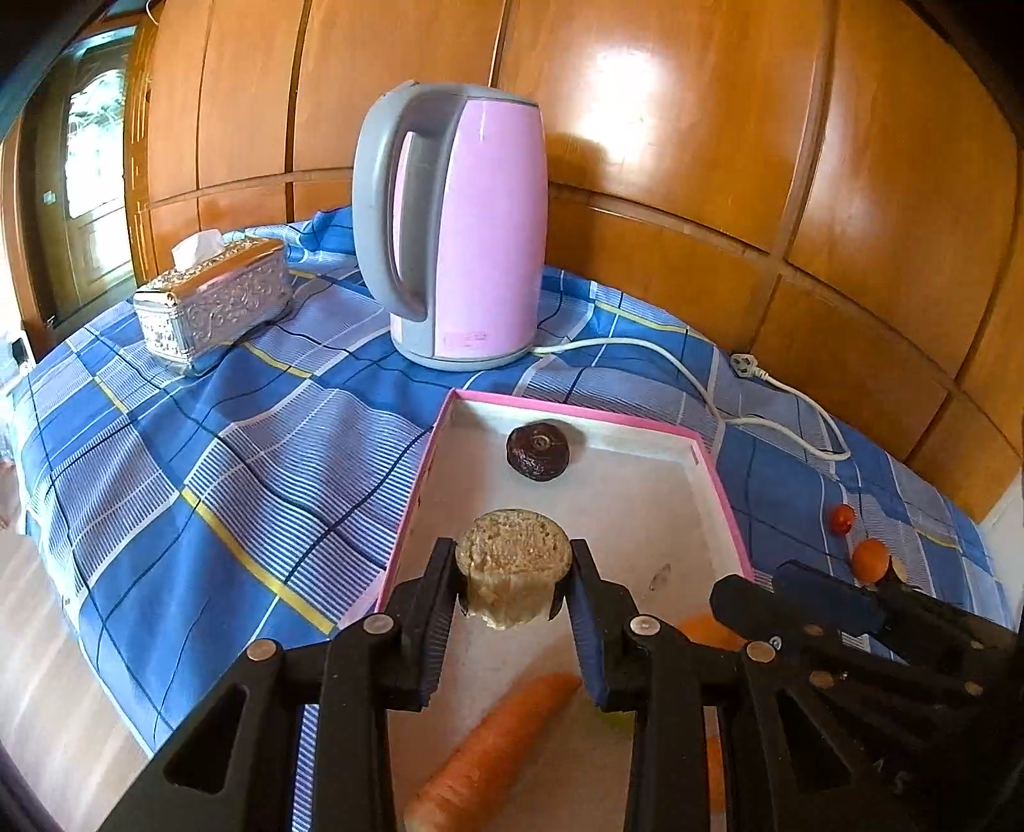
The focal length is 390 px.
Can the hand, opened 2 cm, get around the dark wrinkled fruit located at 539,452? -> nope
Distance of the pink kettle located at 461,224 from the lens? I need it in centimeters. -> 25.1 cm
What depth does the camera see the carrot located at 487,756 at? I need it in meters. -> 0.110 m
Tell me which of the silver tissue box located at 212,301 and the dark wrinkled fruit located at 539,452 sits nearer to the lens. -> the dark wrinkled fruit
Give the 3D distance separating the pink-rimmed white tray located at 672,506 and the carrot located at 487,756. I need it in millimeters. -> 196 mm
